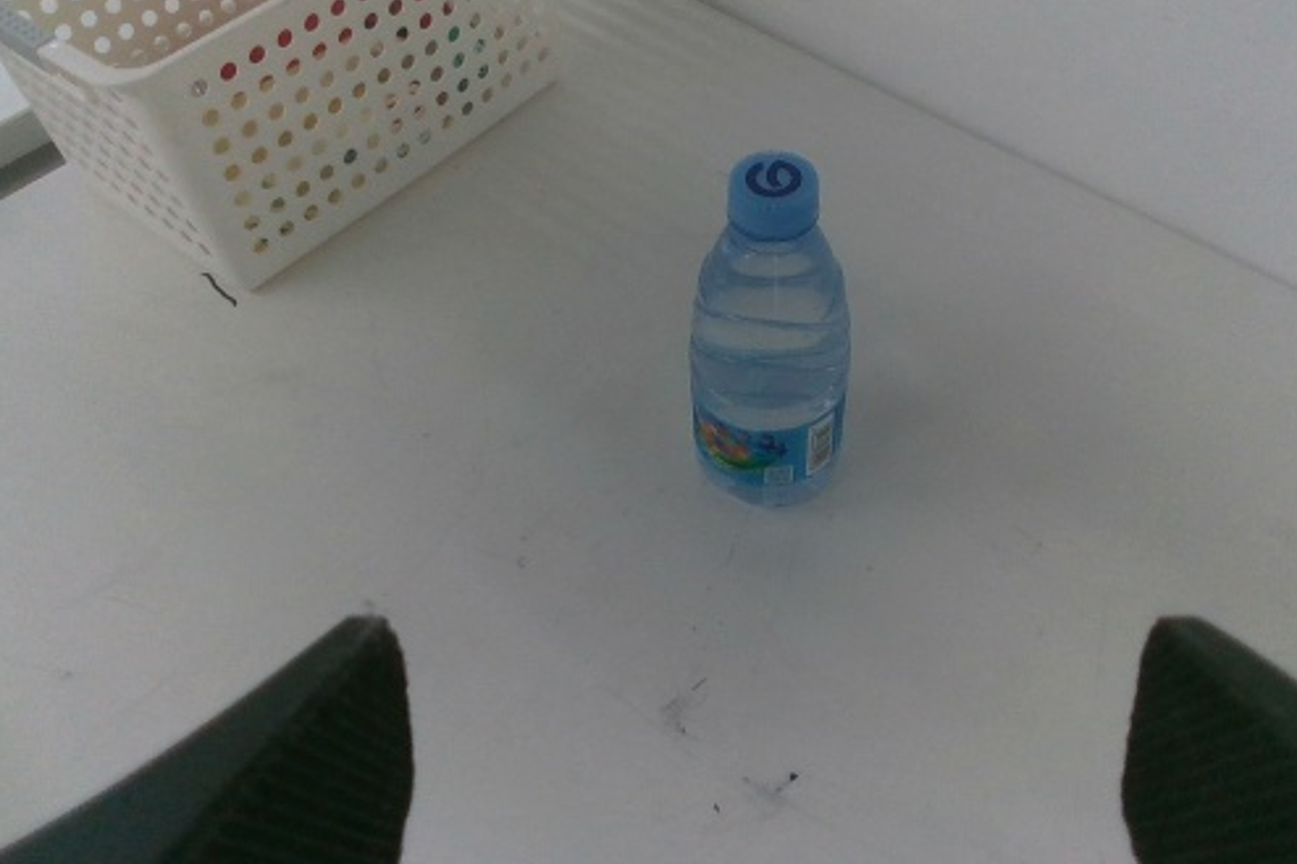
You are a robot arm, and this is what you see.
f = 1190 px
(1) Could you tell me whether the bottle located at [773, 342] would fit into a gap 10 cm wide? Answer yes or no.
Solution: yes
